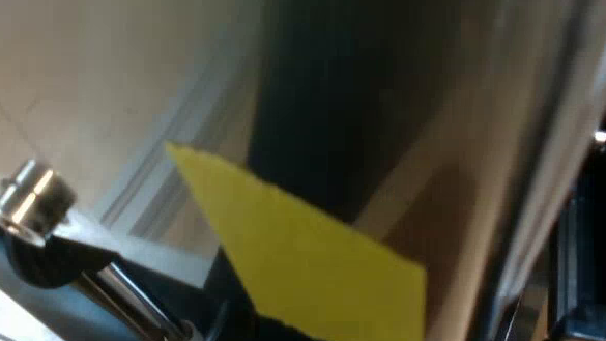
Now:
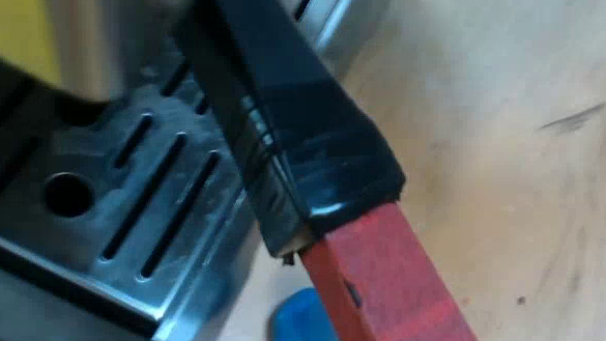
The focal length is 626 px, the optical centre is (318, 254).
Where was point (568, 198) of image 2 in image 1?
out of view
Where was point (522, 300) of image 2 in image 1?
out of view
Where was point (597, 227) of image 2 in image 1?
out of view
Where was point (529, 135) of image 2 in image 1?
out of view
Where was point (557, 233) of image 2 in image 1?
out of view
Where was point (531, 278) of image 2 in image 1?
out of view
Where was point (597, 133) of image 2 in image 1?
out of view
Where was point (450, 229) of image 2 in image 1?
out of view
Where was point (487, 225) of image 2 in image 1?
out of view
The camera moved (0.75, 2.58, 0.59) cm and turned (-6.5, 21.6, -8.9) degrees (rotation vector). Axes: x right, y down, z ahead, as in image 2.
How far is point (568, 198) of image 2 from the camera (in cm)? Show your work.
In image 1: out of view, so can't triangulate
Depth by eye ≈ 40.2 cm
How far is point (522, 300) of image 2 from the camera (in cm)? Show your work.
In image 1: out of view, so can't triangulate
Depth by eye ≈ 36.5 cm
